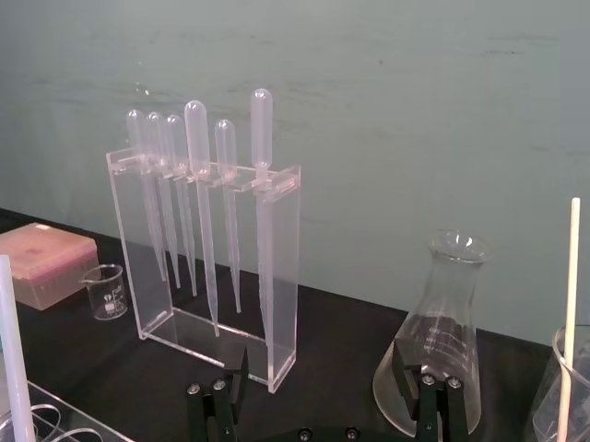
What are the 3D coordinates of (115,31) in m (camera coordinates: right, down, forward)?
(-0.379, -0.405, 0.745)

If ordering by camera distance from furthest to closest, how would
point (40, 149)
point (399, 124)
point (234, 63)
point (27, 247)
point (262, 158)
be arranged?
point (40, 149), point (234, 63), point (399, 124), point (27, 247), point (262, 158)

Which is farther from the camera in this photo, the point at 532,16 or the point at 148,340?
the point at 532,16

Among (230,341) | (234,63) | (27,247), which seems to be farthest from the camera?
(234,63)

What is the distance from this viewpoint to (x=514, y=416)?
0.292 metres

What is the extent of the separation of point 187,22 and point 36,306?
0.550 meters

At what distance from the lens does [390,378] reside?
0.926ft

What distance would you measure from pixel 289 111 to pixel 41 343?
1.650 feet

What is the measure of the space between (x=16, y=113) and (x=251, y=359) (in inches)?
41.49

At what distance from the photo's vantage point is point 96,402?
0.296m

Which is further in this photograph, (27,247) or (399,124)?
(399,124)

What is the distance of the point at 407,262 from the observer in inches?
26.28

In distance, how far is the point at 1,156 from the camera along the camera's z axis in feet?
3.533

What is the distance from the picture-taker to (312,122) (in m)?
0.646

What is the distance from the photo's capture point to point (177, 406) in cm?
29.3

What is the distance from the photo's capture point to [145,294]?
35.4 centimetres

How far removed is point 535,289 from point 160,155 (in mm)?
606

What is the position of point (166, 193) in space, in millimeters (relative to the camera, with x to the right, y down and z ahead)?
(-110, -28, 302)

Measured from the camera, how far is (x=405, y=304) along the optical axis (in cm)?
70.1

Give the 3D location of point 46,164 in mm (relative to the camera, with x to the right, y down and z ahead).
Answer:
(-703, -175, 1003)

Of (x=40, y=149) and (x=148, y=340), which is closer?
(x=148, y=340)

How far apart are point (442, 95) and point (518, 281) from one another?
33.0cm

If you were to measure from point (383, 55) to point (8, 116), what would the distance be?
1.028 m
